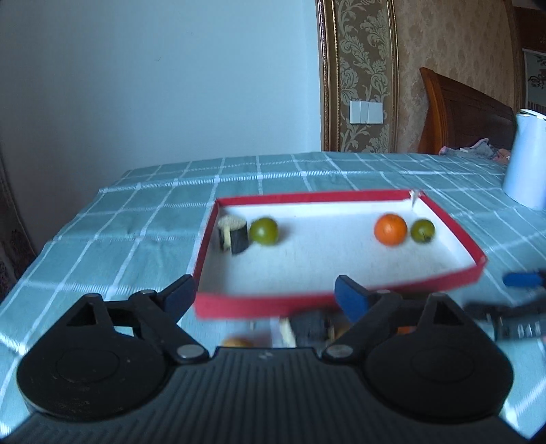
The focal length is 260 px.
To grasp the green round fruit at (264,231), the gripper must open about 33 millimetres.
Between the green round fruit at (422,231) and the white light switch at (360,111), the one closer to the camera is the green round fruit.
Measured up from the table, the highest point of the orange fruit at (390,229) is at 35 millimetres.
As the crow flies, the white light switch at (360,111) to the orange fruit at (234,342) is 926 millimetres.
